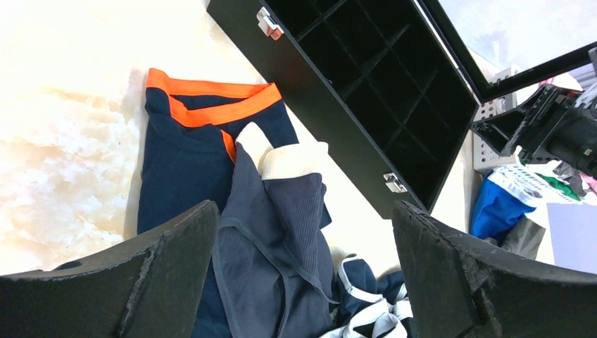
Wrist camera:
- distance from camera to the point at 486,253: 8.2 cm
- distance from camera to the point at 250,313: 28.3 cm
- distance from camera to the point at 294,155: 31.0 cm
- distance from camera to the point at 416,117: 43.3 cm
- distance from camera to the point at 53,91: 25.4 cm
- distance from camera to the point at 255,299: 28.9 cm
